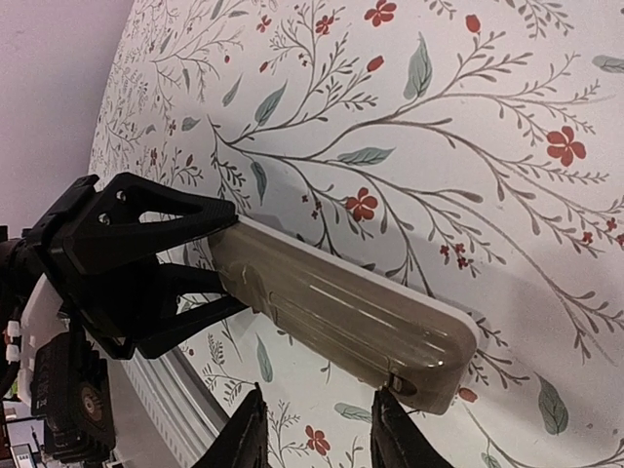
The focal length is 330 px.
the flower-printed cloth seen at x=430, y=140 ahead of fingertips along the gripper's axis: 6cm.
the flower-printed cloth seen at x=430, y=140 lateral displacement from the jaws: Right: 5cm.
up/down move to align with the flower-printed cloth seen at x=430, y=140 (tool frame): Up: 7cm.
